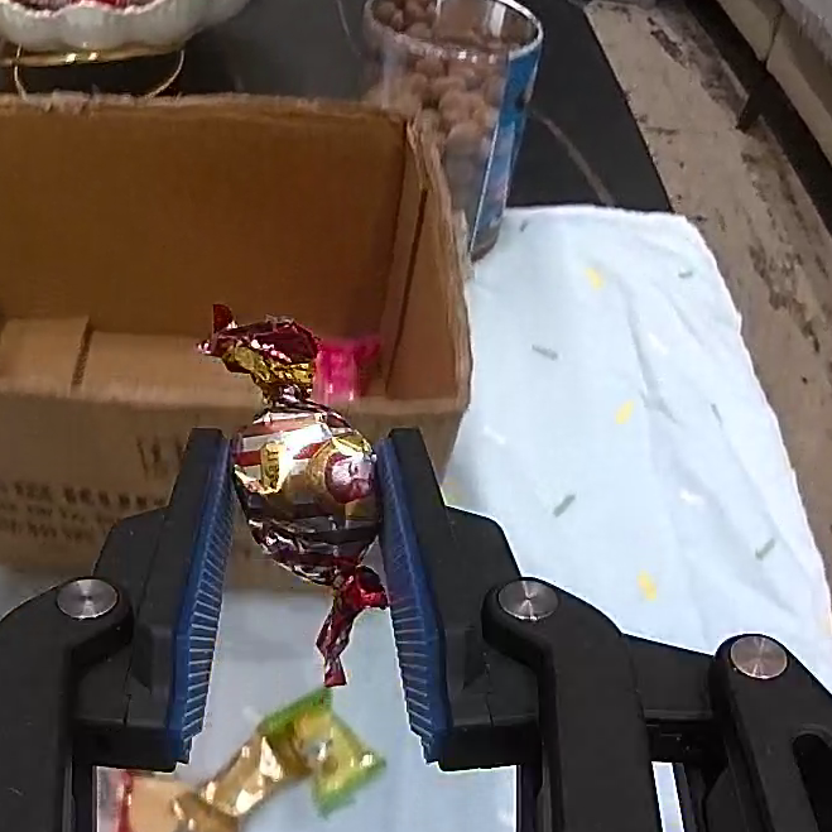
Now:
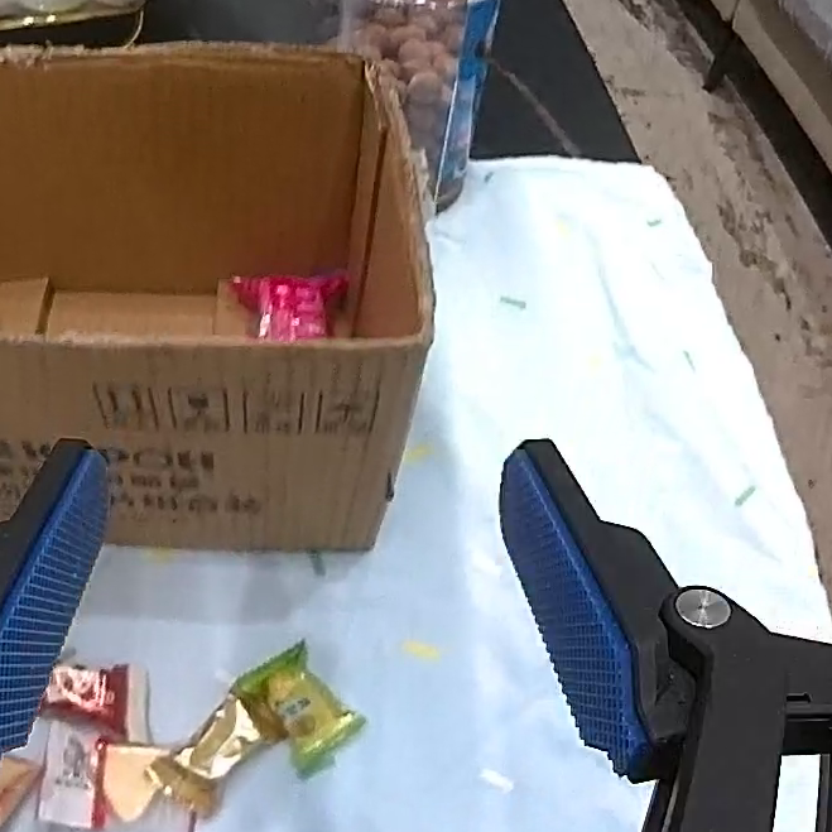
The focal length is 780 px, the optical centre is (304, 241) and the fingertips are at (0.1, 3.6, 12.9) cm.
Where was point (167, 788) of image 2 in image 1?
[190, 821]
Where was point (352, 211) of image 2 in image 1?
[390, 268]
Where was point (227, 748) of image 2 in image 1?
[251, 785]
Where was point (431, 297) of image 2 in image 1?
[468, 361]
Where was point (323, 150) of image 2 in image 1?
[363, 207]
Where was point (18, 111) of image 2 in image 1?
[63, 158]
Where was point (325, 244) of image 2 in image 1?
[361, 299]
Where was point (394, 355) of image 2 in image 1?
[430, 418]
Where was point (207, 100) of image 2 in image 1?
[251, 154]
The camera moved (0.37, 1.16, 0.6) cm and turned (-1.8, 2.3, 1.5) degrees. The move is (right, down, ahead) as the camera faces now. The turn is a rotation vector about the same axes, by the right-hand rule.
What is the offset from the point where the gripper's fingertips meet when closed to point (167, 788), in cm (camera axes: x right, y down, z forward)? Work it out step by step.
In image 1: (190, 821)
Lens distortion: too large to triangulate
Depth by eye ≈ 23.1 cm
Right of the camera ≈ -5.0 cm
Down from the camera ≈ 20.0 cm
Offset = (right, down, depth) - fingertips = (-5.0, 20.0, 23.1) - (0.1, 3.6, 12.9) = (-5.1, 16.4, 10.2) cm
Between the fingers? no
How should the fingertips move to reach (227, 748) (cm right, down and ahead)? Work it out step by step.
In image 1: (251, 785)
Lens distortion: too large to triangulate
Depth by eye ≈ 24.4 cm
Right of the camera ≈ -2.9 cm
Down from the camera ≈ 18.8 cm
Offset = (right, down, depth) - fingertips = (-2.9, 18.8, 24.4) - (0.1, 3.6, 12.9) = (-3.0, 15.2, 11.5) cm
Between the fingers? no
